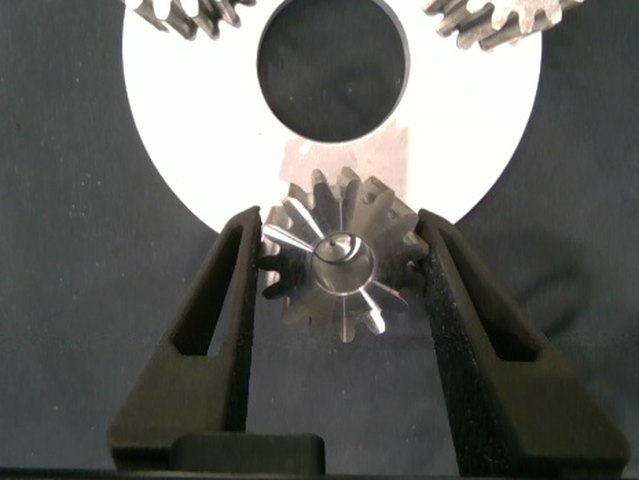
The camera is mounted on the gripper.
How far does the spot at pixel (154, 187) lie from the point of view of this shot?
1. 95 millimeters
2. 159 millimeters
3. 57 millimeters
2. 159 millimeters
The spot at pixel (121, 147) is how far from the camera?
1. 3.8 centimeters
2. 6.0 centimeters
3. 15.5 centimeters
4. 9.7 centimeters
3. 15.5 centimeters
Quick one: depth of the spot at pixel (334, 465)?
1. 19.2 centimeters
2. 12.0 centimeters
1. 19.2 centimeters
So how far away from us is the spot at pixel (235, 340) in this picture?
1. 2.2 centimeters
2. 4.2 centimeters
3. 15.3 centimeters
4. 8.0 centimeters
4. 8.0 centimeters
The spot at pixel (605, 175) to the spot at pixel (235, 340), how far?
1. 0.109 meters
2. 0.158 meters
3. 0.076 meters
2. 0.158 meters
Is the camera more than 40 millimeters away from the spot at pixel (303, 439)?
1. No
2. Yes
2. Yes
